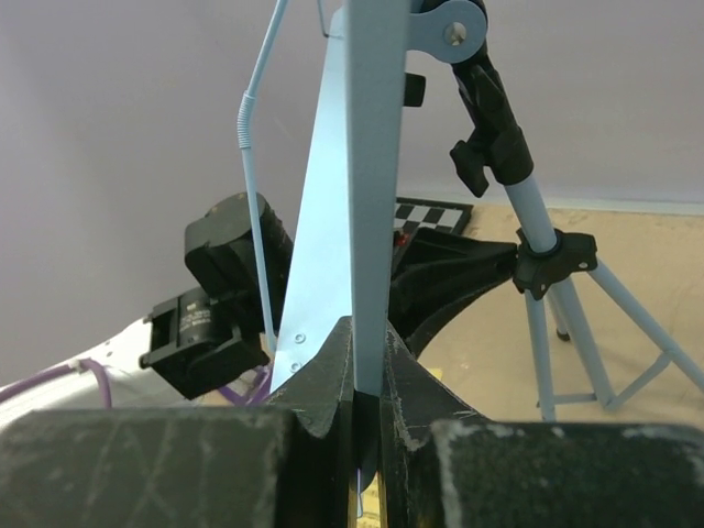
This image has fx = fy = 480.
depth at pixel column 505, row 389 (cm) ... 62.1
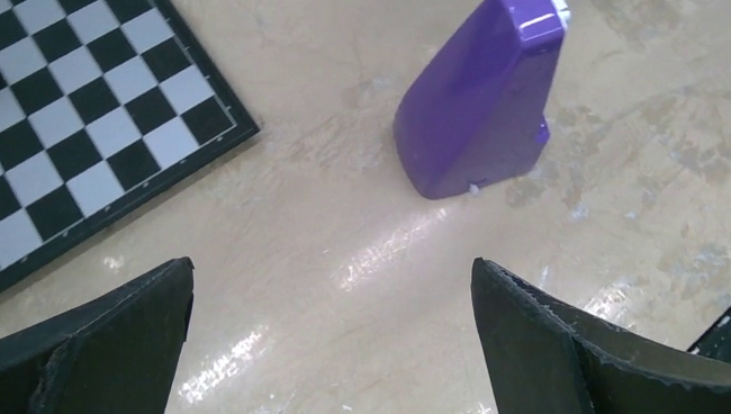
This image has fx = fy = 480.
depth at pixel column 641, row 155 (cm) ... 44.6
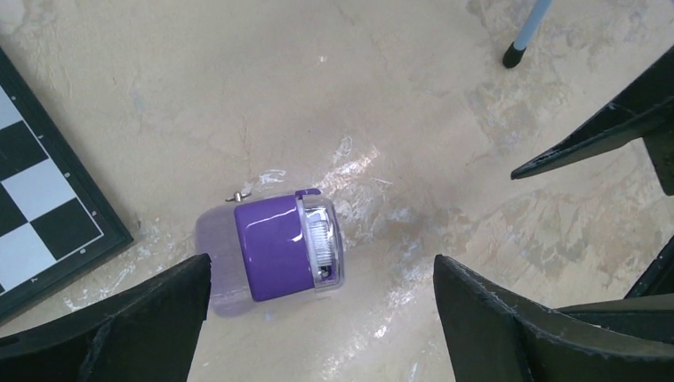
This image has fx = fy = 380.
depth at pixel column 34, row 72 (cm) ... 32.0
